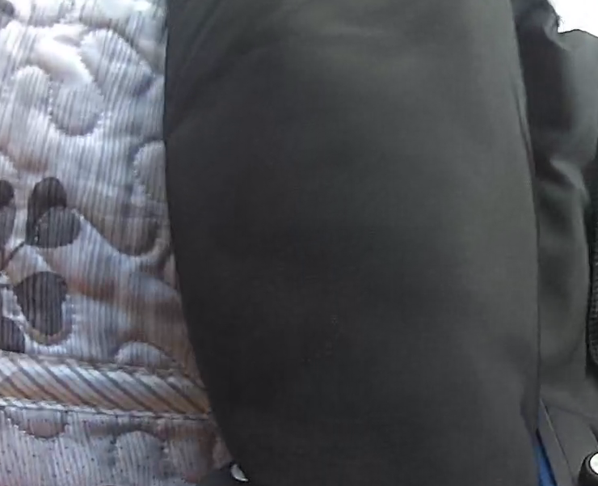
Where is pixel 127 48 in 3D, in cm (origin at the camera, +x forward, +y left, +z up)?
(16.7, 6.7, 6.9)

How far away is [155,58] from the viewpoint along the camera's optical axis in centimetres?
17.2

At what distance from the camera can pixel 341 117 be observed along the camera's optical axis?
0.090 metres

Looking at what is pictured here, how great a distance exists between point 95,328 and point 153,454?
4.5 centimetres

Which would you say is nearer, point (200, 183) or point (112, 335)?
point (200, 183)

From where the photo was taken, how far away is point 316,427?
7.9 centimetres

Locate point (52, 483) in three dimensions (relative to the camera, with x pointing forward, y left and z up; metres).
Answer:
(0.131, 0.084, -0.073)

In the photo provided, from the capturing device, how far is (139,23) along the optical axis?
171mm

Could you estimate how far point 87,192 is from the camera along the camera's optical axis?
0.152 metres

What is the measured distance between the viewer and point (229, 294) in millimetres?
94

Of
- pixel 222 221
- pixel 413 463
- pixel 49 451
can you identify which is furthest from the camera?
pixel 49 451

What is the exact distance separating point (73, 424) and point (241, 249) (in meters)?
0.098

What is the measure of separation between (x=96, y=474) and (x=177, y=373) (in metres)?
0.045

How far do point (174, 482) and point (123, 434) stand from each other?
0.93 inches

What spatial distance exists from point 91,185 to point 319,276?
10.2 cm

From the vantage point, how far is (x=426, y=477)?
7.0 centimetres

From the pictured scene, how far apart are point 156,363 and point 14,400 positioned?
0.052 meters

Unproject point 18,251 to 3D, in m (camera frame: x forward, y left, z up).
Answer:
(0.139, 0.090, -0.002)

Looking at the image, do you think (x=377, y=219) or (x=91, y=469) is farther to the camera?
(x=91, y=469)

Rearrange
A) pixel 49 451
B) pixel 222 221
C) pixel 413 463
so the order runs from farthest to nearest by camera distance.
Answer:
pixel 49 451, pixel 222 221, pixel 413 463

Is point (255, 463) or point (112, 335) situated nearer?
point (255, 463)

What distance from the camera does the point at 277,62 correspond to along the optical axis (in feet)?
0.324

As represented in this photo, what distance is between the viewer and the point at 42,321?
142 mm
